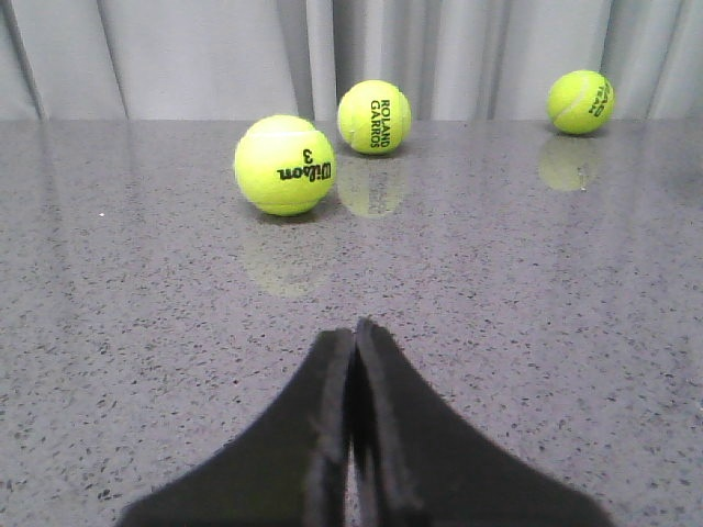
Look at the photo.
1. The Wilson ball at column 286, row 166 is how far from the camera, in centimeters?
approx. 34.2 cm
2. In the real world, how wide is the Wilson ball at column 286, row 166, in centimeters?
approx. 6.7 cm
